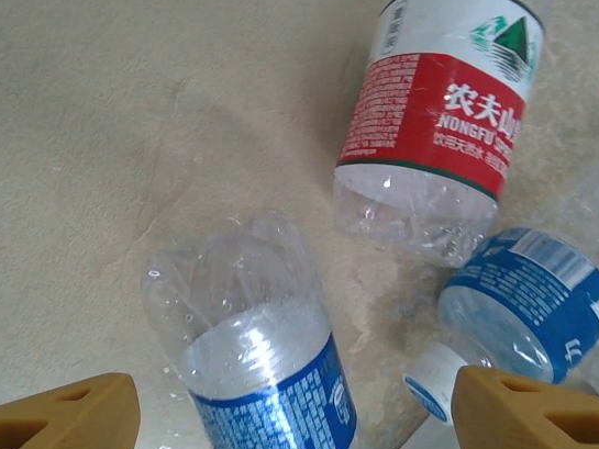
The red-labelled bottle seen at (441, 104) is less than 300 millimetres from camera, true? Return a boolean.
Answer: True
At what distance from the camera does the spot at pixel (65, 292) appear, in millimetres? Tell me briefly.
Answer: Maybe 155 millimetres.
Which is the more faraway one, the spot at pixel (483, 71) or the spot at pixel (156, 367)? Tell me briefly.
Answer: The spot at pixel (156, 367) lies farther out.
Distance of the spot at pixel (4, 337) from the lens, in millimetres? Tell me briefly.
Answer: 149 millimetres from the camera.
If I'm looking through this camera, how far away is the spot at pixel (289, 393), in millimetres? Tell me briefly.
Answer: The camera is 133 millimetres from the spot at pixel (289, 393).
